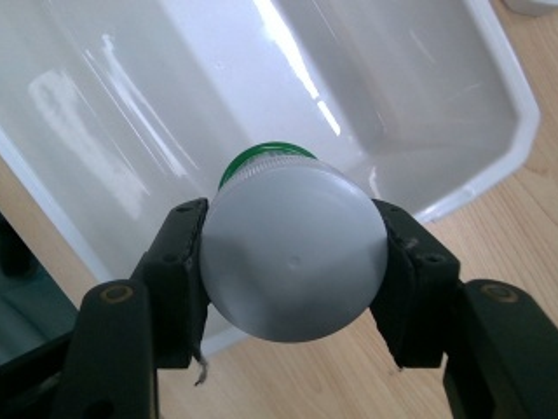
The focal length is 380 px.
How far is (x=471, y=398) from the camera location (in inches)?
2.70

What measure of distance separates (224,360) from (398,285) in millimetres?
255

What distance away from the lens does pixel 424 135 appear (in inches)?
10.29

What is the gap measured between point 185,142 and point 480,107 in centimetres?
19.3

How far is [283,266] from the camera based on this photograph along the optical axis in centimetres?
8.2

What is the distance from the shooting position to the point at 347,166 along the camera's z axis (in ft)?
0.891

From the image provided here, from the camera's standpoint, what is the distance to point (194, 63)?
0.252 meters

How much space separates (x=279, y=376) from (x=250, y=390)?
0.090ft

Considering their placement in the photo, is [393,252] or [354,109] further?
[354,109]

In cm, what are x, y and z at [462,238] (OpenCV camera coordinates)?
(13.5, 2.1, 28.8)

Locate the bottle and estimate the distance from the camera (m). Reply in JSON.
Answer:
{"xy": [293, 262], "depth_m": 0.082}

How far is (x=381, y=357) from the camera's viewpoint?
30.7 centimetres

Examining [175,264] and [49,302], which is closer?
[175,264]

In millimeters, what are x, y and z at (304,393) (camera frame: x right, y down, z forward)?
(20, 150, 311)

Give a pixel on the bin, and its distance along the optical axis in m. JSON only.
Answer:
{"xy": [496, 112], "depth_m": 0.245}

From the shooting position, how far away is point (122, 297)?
67 mm

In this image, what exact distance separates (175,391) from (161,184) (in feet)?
0.563

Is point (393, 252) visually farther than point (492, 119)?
No

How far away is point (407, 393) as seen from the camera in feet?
1.032
